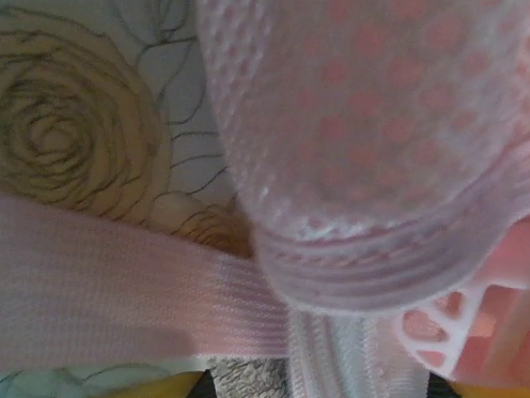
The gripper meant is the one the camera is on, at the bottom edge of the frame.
**Question:** Work out how far the gripper fingertips are from the webbing strap at x=98, y=290.
**Answer:** 5.2 cm

